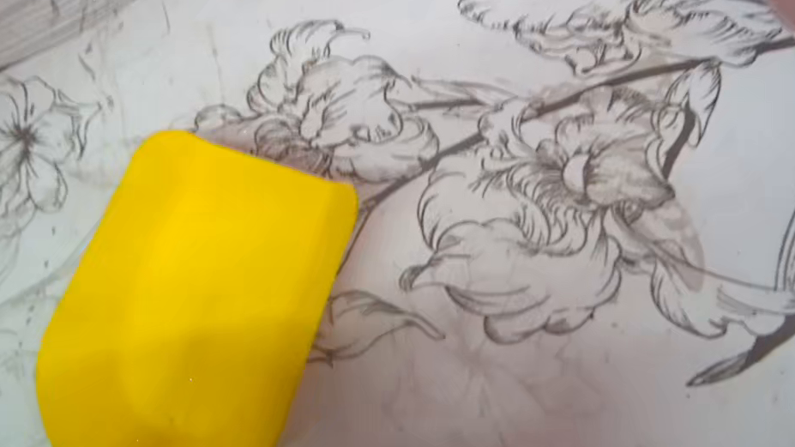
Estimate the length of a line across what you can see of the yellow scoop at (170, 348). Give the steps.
Actual size ≈ 6.5 cm
Edge pixels: (58, 309), (293, 391)
Size in the image = √((293 - 58)² + (391 - 309)²) = 249 px
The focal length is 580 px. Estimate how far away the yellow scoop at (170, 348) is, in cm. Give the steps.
Depth = focal length · actual size / size in the image = 580 · 6.5 / 249 = 15.1 cm
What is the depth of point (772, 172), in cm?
19.3
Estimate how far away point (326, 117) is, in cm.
20.7
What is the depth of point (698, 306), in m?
0.168
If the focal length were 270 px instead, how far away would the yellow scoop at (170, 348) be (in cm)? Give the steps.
Depth = focal length · actual size / size in the image = 270 · 6.5 / 249 = 7.0 cm
